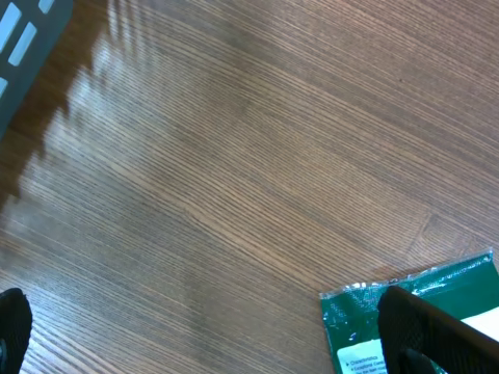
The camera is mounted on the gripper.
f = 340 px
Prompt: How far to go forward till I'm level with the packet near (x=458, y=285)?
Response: 12.3 cm

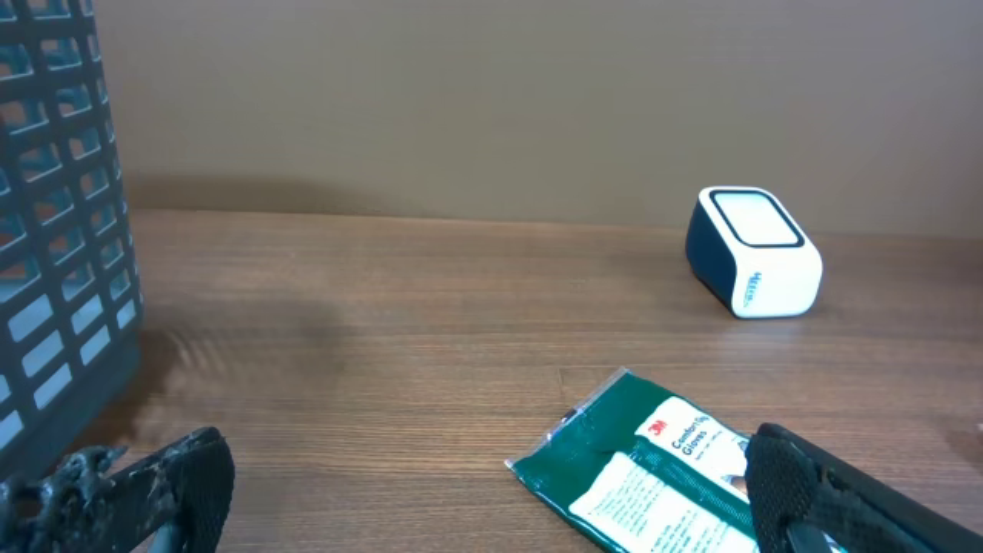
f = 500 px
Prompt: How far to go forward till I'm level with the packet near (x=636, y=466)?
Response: 14.6 cm

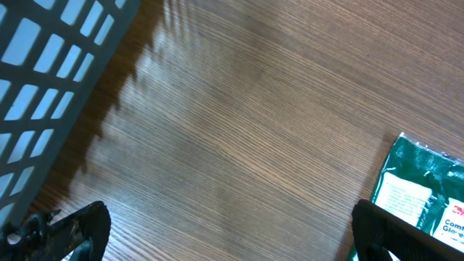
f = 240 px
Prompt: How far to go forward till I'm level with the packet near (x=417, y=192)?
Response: 12.4 cm

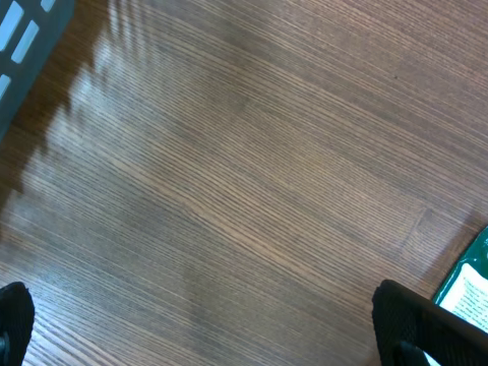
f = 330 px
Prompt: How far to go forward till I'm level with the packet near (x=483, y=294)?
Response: 11.4 cm

